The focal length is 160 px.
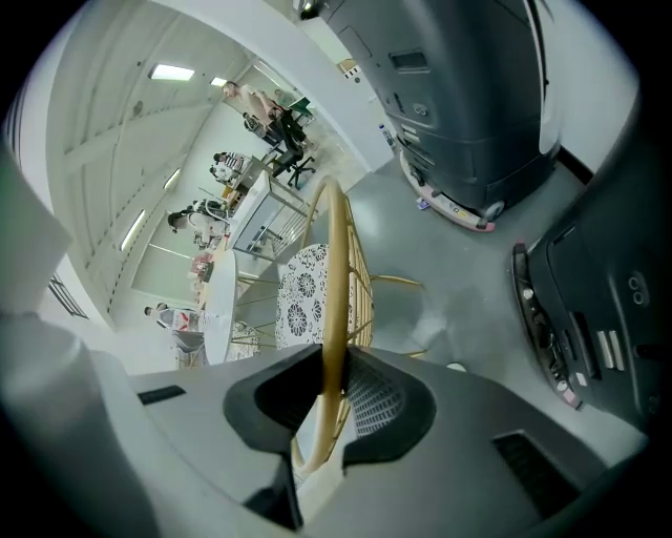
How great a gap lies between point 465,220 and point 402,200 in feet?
1.379

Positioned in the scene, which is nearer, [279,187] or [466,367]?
[466,367]

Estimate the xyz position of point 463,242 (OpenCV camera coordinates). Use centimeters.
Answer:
(61.3, -12.6, 63.4)

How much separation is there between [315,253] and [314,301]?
0.456 ft

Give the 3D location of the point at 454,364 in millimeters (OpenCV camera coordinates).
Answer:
(510, 410, 527)

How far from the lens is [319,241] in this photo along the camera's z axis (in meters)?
1.300

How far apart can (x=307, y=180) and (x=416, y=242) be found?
2.245 m

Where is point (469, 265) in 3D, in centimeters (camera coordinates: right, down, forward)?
(61.2, -1.5, 59.6)

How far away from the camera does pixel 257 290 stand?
5.974 feet

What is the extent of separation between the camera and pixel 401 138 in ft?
2.016

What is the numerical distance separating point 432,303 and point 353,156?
6.490ft

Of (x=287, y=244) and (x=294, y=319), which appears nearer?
(x=294, y=319)

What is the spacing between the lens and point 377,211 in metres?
1.005

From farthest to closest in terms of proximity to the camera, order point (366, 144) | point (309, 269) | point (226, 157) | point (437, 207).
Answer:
point (226, 157)
point (366, 144)
point (437, 207)
point (309, 269)

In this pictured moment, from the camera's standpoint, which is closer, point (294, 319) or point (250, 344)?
point (294, 319)

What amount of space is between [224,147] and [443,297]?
6.806 metres

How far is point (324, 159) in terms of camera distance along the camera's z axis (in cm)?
223.3

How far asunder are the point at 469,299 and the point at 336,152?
2.465 meters

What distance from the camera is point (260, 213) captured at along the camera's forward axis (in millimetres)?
1264

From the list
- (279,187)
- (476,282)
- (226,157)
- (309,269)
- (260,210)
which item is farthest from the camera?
(226,157)

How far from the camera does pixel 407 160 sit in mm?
743

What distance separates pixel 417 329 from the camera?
2.234ft

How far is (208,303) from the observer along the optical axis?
0.692m
